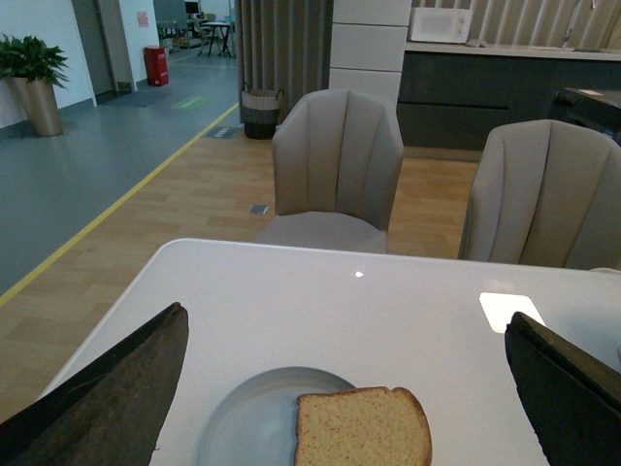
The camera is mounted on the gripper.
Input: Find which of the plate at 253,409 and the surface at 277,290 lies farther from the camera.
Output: surface at 277,290
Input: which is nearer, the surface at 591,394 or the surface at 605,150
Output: surface at 591,394
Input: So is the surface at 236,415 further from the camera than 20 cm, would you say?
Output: Yes
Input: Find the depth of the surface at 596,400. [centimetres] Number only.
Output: 7
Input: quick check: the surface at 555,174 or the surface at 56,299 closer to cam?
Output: surface at 555,174
